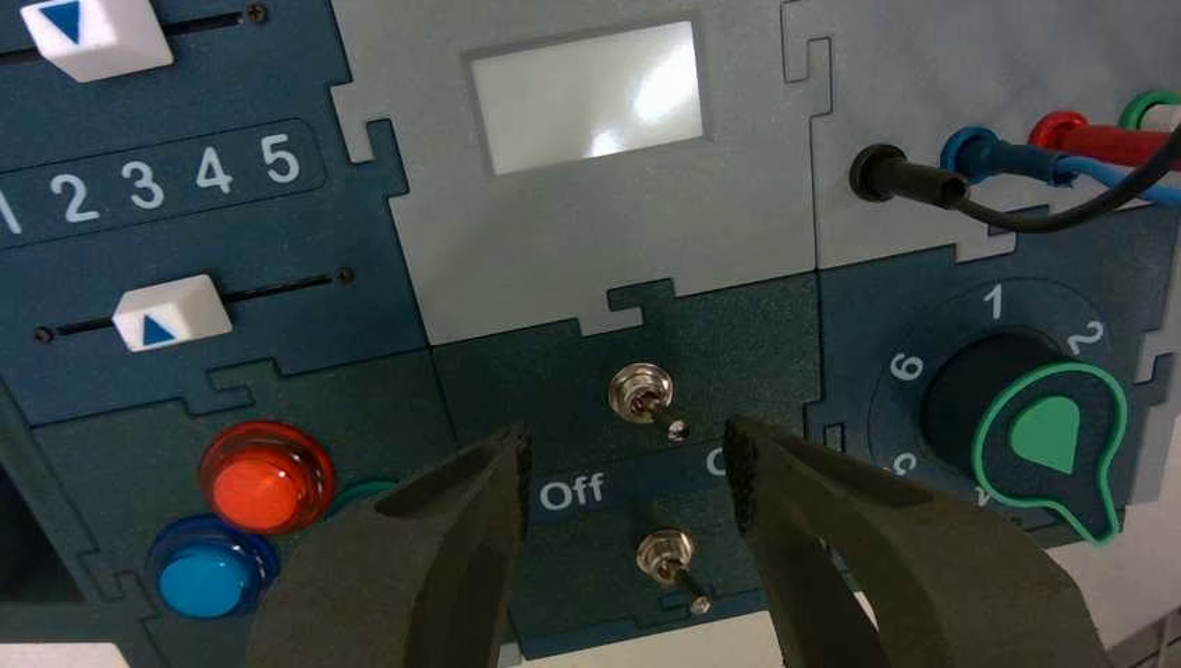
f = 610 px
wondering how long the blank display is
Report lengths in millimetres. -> 50 millimeters.
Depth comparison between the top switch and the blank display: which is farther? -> Probably the top switch.
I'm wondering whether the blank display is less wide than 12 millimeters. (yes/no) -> No.
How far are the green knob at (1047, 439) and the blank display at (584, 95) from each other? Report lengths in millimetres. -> ~146 millimeters
